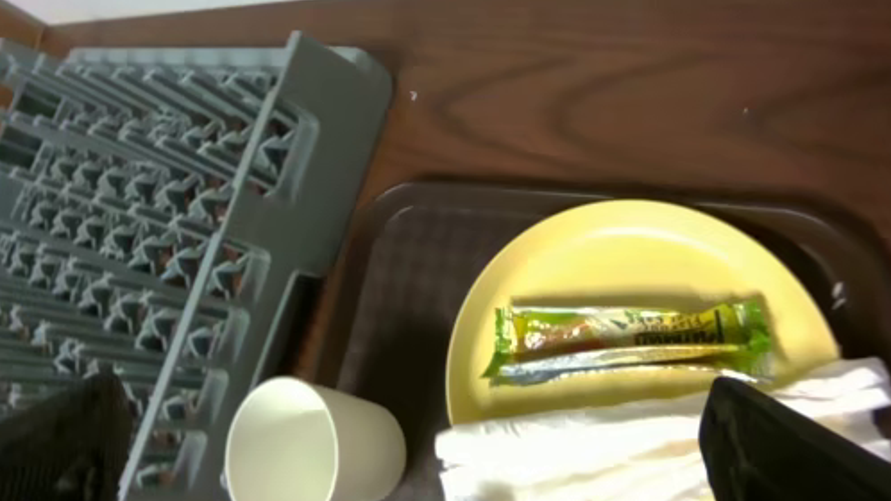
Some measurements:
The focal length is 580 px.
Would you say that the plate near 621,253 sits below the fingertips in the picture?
no
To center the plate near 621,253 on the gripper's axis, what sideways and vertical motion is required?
11.6 cm to the right / 8.0 cm down
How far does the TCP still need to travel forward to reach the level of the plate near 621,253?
20.9 cm
